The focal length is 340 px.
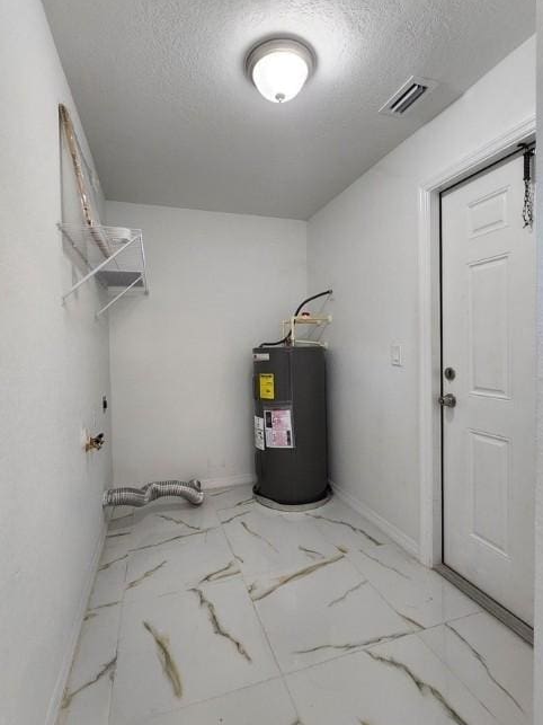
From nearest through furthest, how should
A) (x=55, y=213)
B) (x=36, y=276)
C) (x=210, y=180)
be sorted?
1. (x=36, y=276)
2. (x=55, y=213)
3. (x=210, y=180)

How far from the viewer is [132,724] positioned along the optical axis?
1.10 metres

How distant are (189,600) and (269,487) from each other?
3.45 feet

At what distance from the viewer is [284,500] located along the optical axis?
2537 millimetres

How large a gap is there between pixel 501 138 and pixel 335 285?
1391 mm

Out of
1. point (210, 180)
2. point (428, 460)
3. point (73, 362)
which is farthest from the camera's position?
point (210, 180)

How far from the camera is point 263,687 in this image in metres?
1.22

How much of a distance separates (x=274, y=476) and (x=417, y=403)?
1.18 metres

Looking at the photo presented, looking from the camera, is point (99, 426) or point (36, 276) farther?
point (99, 426)

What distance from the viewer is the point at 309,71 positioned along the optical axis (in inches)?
54.5

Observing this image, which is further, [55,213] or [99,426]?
[99,426]

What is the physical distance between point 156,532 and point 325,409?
1454 millimetres

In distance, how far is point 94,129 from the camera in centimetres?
174

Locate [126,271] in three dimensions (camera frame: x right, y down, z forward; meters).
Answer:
(-0.89, -0.56, 2.05)

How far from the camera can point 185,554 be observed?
6.54 feet

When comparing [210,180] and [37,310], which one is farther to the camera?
[210,180]

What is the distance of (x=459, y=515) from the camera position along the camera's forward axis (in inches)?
72.1

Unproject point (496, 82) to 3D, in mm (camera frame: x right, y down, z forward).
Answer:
(941, -1174, 1438)

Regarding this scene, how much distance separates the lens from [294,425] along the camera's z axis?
8.26 ft

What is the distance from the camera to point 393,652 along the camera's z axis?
53.9 inches

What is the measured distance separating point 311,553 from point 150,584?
2.90 feet

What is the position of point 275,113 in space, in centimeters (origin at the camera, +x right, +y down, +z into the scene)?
(2, -124, 167)

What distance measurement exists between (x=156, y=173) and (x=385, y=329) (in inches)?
71.2
